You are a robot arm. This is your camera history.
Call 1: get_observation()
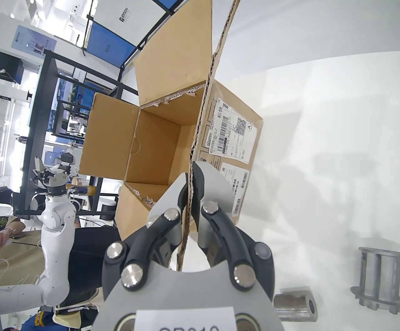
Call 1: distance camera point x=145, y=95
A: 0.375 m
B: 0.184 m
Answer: A: 0.375 m
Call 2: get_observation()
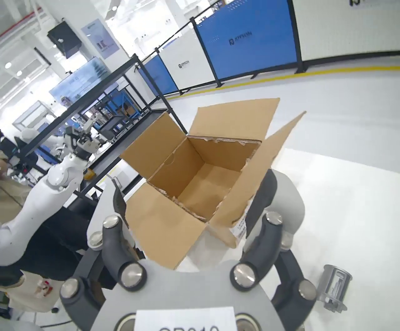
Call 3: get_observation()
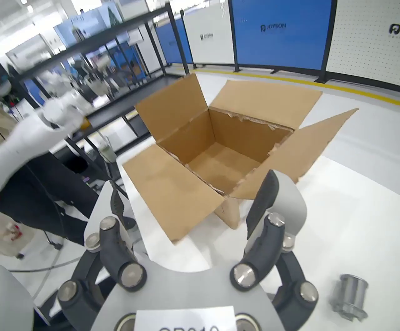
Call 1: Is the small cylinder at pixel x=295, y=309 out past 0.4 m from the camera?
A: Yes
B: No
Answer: B: No
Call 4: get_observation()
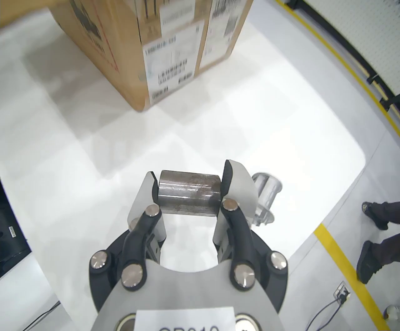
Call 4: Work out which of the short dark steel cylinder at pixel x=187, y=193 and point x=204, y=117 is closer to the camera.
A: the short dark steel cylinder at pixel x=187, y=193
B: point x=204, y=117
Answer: A: the short dark steel cylinder at pixel x=187, y=193
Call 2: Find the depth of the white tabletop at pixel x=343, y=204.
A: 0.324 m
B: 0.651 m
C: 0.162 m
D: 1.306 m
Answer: A: 0.324 m
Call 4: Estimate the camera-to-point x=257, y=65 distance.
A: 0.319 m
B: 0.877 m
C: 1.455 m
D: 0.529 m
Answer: A: 0.319 m
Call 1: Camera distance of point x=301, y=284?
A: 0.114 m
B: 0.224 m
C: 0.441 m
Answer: B: 0.224 m
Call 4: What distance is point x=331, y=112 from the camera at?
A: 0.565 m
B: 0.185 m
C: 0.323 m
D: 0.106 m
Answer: C: 0.323 m
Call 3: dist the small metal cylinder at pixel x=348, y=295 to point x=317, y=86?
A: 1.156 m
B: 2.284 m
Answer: B: 2.284 m
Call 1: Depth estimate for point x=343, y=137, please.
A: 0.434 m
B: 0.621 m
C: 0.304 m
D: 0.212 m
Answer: D: 0.212 m
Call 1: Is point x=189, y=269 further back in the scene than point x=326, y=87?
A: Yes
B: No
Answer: A: Yes
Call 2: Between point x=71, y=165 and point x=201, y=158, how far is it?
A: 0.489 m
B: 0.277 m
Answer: A: 0.489 m
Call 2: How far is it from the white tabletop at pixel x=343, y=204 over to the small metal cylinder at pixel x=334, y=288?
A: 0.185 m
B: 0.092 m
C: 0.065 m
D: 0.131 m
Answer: A: 0.185 m
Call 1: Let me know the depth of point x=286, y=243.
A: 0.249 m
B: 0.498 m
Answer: A: 0.249 m
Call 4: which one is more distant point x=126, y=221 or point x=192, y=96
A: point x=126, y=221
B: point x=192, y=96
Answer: B: point x=192, y=96
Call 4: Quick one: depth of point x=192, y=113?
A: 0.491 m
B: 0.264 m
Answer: B: 0.264 m
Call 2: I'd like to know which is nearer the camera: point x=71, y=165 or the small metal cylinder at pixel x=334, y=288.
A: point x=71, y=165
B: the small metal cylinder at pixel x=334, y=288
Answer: B: the small metal cylinder at pixel x=334, y=288
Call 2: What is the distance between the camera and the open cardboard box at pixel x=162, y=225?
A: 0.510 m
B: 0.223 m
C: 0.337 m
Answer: C: 0.337 m
